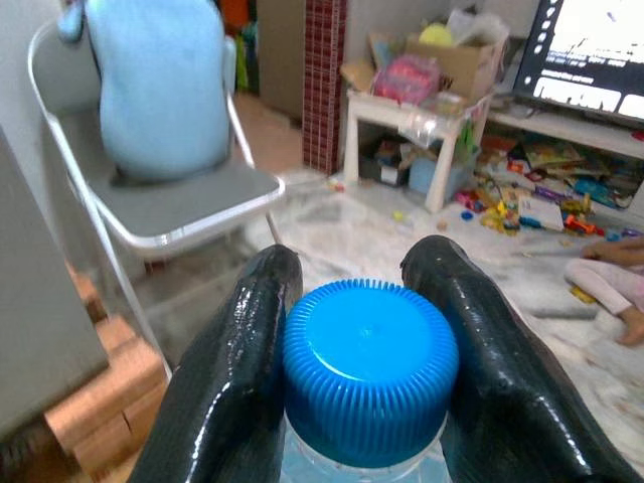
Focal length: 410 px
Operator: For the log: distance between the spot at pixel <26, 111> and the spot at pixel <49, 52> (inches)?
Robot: 5.8 inches
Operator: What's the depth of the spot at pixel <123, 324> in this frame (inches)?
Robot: 35.4 inches
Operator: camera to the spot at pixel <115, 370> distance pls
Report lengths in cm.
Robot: 80.7 centimeters
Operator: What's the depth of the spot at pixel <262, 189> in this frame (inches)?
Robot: 38.2 inches
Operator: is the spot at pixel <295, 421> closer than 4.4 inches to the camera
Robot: yep
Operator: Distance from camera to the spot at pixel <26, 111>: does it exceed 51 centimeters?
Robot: yep
